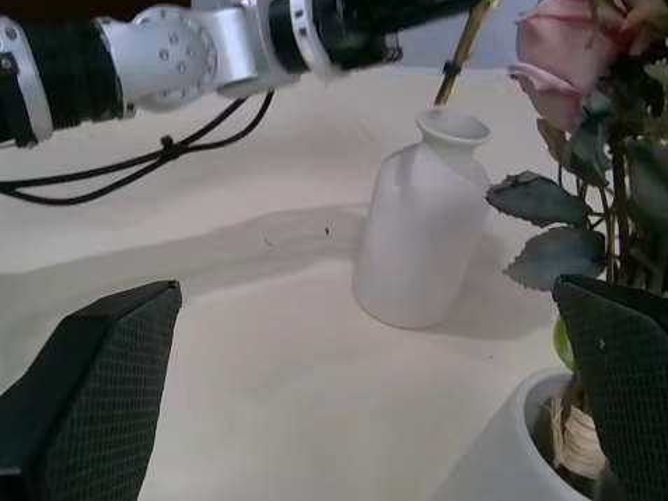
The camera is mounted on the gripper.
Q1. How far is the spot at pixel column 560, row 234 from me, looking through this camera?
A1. 17.0 cm

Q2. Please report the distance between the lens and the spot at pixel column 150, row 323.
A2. 8.5 cm

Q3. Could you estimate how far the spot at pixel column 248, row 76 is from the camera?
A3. 32.0 cm

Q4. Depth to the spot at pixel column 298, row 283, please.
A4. 40.2 cm

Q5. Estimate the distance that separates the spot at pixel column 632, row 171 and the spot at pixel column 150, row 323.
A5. 12.6 cm

